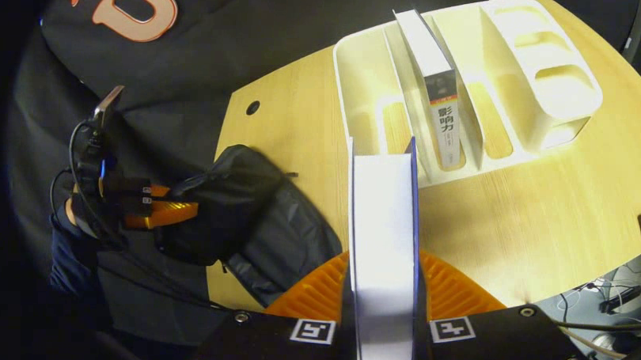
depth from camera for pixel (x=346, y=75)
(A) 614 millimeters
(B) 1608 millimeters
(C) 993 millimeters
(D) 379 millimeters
D
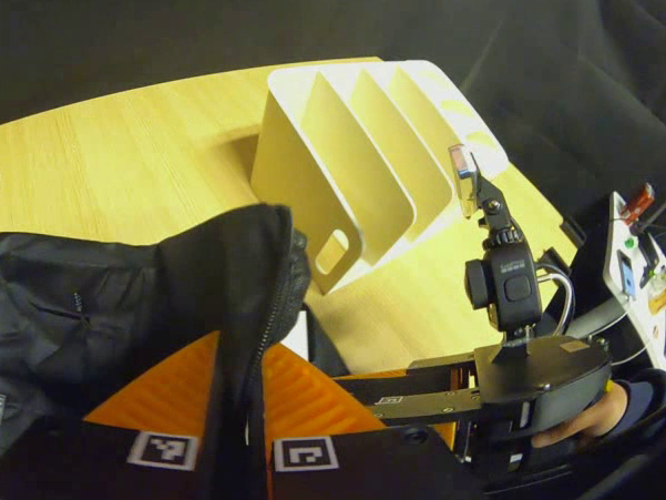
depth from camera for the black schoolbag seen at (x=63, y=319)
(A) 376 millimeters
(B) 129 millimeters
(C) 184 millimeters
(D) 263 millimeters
D
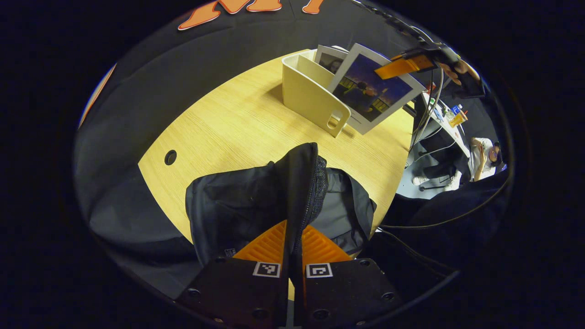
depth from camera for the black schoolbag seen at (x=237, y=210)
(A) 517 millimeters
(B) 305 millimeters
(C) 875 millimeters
B
